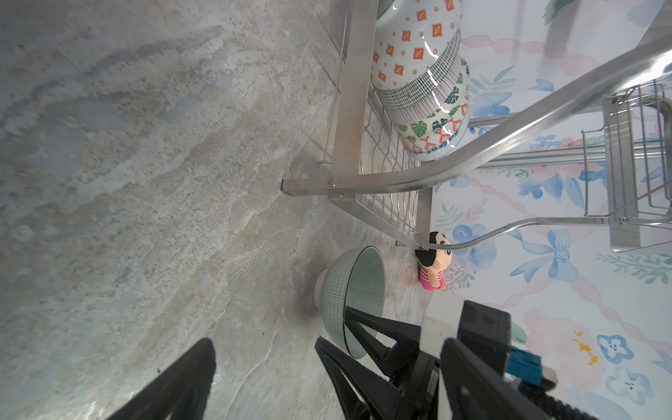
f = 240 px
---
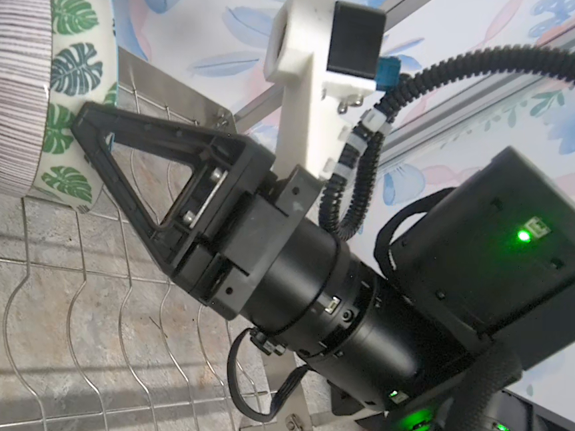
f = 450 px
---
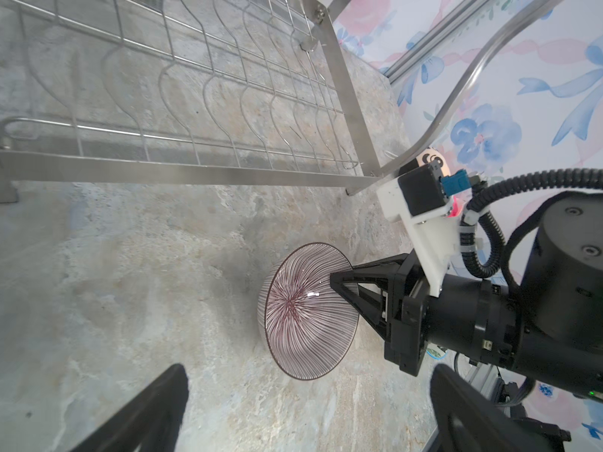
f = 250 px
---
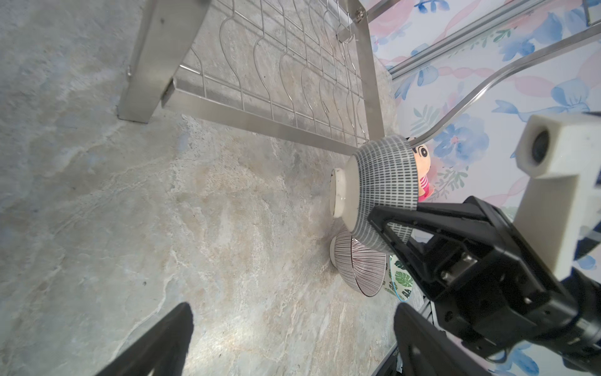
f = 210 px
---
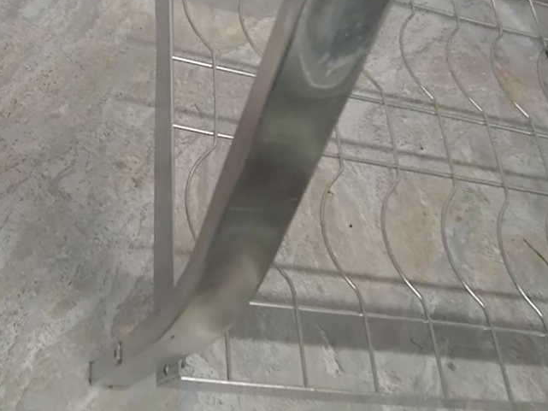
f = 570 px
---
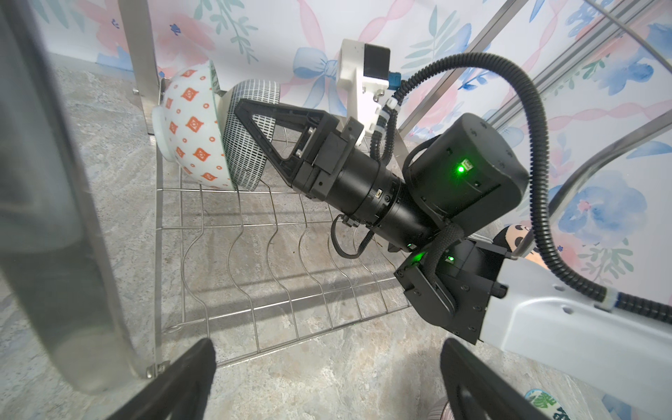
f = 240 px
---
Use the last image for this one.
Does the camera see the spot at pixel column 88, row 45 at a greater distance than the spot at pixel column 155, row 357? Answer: Yes.
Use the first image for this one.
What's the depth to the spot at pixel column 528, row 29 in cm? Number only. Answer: 43.4
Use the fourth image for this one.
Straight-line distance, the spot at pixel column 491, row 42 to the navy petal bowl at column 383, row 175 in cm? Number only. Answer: 74.9
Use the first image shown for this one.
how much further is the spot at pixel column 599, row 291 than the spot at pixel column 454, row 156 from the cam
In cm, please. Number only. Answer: 49.0
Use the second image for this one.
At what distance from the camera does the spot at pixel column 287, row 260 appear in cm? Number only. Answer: 21.1
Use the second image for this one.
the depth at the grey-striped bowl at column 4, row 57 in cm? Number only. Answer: 17.2
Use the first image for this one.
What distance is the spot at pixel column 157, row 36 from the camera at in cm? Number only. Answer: 13.7
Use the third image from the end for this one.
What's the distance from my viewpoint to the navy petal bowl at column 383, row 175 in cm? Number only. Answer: 17.5
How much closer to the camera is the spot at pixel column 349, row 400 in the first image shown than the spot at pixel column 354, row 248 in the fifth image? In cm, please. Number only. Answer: 17.1
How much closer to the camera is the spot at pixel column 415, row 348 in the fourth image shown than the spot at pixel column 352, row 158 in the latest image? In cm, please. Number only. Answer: 12.5
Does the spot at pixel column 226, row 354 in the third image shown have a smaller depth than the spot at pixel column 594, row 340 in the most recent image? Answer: No.
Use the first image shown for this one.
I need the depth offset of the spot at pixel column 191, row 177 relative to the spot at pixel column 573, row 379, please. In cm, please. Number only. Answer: -46.5
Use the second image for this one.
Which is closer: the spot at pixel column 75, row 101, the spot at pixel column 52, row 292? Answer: spot at pixel column 75, row 101
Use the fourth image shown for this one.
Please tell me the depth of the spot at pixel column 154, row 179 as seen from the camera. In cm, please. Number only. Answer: 18.1
